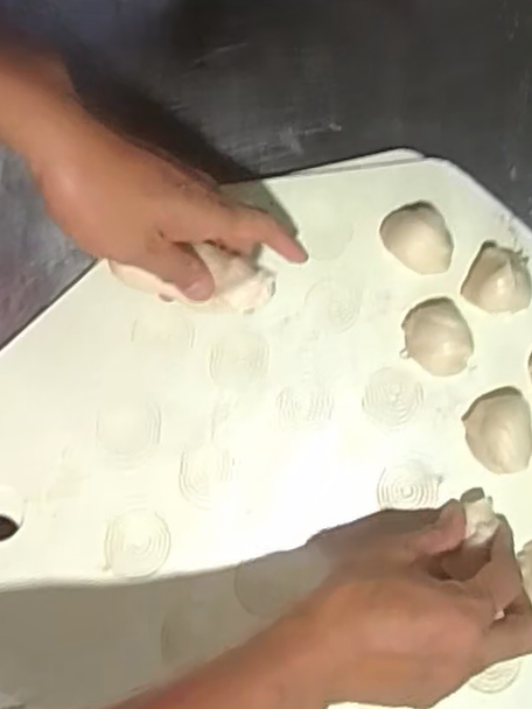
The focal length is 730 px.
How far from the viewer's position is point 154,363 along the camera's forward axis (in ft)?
1.732

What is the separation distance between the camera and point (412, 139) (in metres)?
0.554

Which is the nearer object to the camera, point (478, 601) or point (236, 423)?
point (478, 601)

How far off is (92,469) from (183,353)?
98 mm

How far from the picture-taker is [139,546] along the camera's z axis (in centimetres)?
53.8

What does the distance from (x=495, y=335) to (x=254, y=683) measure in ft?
0.888

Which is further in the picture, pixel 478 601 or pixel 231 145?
pixel 231 145

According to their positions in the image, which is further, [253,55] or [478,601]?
[253,55]

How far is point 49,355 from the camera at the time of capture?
534 millimetres

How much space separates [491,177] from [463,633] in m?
0.314

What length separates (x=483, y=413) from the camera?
52.1cm

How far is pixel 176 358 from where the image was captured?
0.526 meters

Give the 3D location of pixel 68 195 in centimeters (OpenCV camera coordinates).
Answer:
(-10.3, -8.4, 37.7)

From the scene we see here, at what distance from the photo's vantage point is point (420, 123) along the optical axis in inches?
21.86

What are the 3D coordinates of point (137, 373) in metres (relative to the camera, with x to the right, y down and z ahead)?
(-0.089, 0.008, 0.531)

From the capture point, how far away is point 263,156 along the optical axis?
1.819 feet

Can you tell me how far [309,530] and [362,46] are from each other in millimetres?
366

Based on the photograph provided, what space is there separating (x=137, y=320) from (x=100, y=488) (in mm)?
114

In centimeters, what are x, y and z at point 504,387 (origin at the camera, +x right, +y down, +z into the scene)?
(17.1, 2.1, 53.1)

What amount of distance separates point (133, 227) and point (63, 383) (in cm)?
18.1

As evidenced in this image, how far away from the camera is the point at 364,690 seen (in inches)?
18.63
